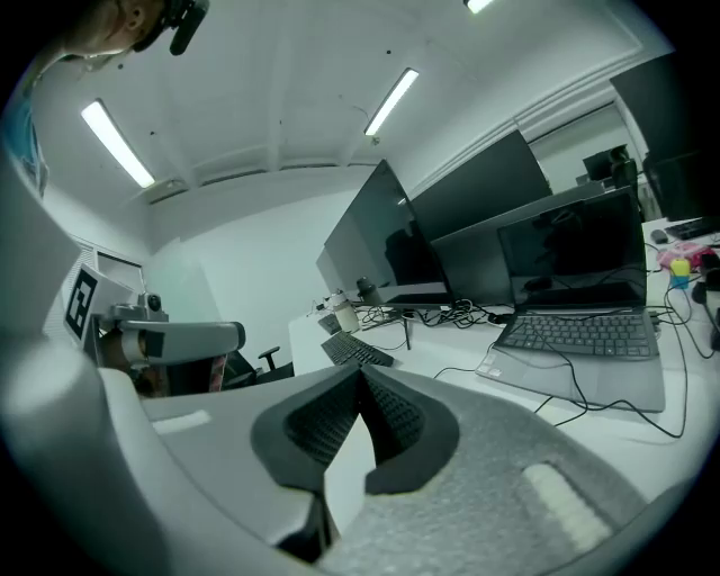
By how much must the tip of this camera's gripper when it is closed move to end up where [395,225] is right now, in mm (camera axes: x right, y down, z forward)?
(88, -184, 269)

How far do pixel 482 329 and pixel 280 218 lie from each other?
285.6cm

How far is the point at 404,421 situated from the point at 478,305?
0.54 m

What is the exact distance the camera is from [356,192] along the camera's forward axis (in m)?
3.14

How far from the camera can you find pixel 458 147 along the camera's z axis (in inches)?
82.81

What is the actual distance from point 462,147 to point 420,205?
2441mm

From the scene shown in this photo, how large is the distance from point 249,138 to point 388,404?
3.17 metres

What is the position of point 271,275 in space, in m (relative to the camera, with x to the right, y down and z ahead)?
(-1.280, -0.108, 2.308)

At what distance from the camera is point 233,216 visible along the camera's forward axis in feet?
7.09

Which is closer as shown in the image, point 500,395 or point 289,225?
point 500,395

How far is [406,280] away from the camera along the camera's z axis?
43.2 cm

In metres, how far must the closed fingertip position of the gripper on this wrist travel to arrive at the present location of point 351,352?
0.47

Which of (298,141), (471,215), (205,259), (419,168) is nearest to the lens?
(471,215)

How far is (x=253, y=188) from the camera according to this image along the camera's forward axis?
2.34 m

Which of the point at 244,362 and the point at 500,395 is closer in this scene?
the point at 500,395

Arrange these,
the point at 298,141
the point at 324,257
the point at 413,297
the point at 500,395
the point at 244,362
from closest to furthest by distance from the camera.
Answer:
1. the point at 500,395
2. the point at 413,297
3. the point at 324,257
4. the point at 244,362
5. the point at 298,141

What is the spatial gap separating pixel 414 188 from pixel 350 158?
1.41 meters

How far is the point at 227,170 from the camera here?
213.2cm

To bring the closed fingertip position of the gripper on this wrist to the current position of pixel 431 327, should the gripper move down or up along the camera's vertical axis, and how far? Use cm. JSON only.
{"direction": "down", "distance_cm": 9.2}

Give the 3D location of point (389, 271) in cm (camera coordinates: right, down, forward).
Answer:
(8.4, -3.1, 47.7)

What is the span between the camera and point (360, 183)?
3.23 m

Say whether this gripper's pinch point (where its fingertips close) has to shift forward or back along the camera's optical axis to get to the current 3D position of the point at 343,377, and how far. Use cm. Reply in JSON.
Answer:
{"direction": "back", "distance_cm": 2.4}

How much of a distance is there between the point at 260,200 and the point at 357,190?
71.37 inches

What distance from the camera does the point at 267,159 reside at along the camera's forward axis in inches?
89.23

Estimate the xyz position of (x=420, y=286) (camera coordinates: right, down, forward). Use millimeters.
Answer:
(145, 9, 399)

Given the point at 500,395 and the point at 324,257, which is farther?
the point at 324,257

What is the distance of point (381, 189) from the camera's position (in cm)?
35.5
